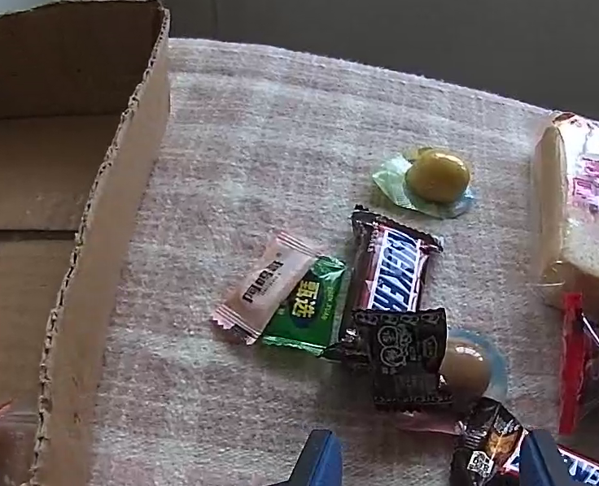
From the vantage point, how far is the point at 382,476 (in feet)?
0.511

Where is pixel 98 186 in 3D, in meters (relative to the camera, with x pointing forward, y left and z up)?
(0.138, 0.059, 0.018)

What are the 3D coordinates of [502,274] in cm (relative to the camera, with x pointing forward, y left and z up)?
(21.2, -9.1, -1.3)

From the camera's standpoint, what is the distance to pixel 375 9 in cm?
62.6

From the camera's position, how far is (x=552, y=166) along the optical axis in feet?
0.746

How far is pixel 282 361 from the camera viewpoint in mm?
181

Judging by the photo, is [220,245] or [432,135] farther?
[432,135]

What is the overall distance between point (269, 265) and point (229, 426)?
2.49 inches

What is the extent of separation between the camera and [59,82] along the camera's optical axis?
235mm

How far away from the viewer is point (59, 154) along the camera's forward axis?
0.229 metres

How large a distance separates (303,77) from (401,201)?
10.5 centimetres

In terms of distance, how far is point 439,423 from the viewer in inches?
6.48

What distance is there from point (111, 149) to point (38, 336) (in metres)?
0.080

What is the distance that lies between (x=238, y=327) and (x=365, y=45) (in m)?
0.588

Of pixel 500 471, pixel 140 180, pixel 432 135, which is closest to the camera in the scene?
pixel 500 471

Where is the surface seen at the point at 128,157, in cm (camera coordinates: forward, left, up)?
(17.1, 6.2, 3.1)

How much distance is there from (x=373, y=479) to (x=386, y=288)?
68mm

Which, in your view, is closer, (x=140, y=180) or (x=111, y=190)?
(x=111, y=190)

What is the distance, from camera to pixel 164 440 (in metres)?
0.160

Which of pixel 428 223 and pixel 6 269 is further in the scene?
pixel 428 223

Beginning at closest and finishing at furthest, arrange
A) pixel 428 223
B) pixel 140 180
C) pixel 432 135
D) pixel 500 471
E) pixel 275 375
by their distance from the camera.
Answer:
pixel 500 471
pixel 275 375
pixel 140 180
pixel 428 223
pixel 432 135

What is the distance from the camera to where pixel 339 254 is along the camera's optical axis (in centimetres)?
21.1

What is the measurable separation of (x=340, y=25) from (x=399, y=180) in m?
0.500
